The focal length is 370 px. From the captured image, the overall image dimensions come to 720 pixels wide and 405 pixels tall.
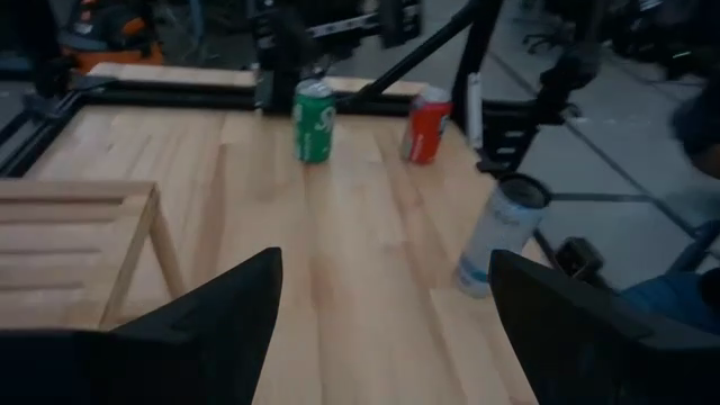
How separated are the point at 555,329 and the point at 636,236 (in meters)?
2.409

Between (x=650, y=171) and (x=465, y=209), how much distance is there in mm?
2735

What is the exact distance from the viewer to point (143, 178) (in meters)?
0.533

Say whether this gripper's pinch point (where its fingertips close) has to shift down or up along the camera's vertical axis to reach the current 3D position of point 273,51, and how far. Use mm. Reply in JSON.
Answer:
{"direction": "up", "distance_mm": 182}

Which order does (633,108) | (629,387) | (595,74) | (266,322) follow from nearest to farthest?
(629,387), (266,322), (595,74), (633,108)

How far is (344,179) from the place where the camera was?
0.598 m

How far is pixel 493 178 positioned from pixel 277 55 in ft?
1.481

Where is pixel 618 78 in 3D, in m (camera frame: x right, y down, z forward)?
(2.868, -1.433, 4.040)

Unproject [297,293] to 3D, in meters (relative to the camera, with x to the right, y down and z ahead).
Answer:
(-0.075, 0.101, 0.423)

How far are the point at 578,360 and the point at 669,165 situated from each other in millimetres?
3419

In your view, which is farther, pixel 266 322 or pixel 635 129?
pixel 635 129

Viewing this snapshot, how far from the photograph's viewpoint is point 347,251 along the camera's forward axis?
48.2 centimetres

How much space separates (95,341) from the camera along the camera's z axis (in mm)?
38

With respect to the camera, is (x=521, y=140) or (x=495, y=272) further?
(x=521, y=140)

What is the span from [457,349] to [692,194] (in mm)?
2922

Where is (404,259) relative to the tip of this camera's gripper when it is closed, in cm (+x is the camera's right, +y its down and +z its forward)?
(4.6, 5.2, 37.7)

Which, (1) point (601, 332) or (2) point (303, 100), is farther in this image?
(2) point (303, 100)

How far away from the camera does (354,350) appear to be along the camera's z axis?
0.381 m

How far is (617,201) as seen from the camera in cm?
221.3

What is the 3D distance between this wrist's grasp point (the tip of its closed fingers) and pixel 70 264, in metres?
0.217

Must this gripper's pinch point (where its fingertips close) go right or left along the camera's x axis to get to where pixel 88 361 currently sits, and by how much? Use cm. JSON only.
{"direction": "left", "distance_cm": 3.8}

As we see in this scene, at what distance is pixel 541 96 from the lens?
845 millimetres

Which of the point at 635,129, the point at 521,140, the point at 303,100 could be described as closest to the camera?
the point at 303,100

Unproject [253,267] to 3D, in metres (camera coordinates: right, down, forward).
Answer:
(-0.026, 0.015, 0.088)

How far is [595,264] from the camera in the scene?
0.455m

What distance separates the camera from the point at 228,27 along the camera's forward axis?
3222 mm

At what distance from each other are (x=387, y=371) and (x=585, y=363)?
0.329m
